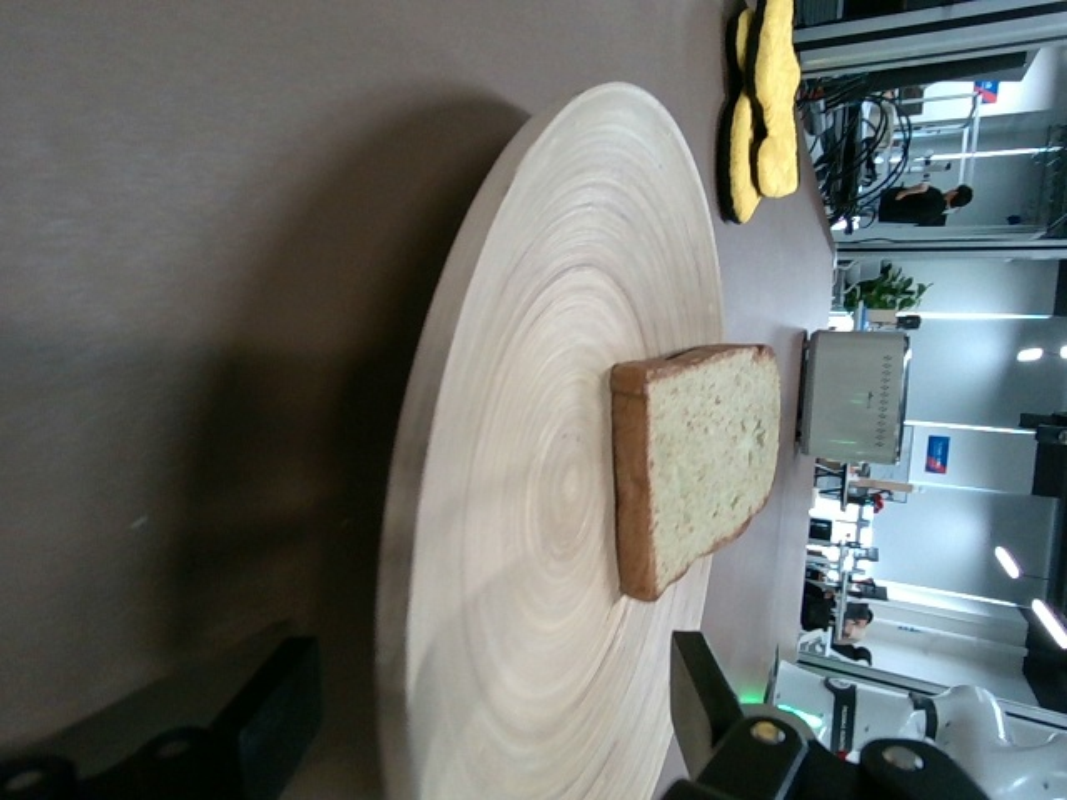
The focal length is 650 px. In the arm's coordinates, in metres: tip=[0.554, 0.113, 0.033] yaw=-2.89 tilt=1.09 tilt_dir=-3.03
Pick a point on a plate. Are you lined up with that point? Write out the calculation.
Plate: pixel (534, 332)
Going straight down, the gripper lands at: (447, 636)
Error right in the image ≈ 0.065 m
Error up in the image ≈ 0.074 m
Image right, in the arm's axes = (cos(yaw), sin(yaw)) = (cos(-2.89), sin(-2.89)) = (-0.969, -0.249)
Image up, in the arm's axes = (-sin(yaw), cos(yaw)) = (0.249, -0.969)
Move = error right × image right + error up × image up = 0.065 × (-0.969, -0.249) + 0.074 × (0.249, -0.969) = (-0.045, -0.088) m
New position = tip + move = (0.554, 0.113) + (-0.045, -0.088) = (0.509, 0.025) m
Distance to move = √((-0.045)² + (-0.088)²) = 0.099 m
Lined up (within 0.02 m)? 0.099 ≥ 0.02, so no
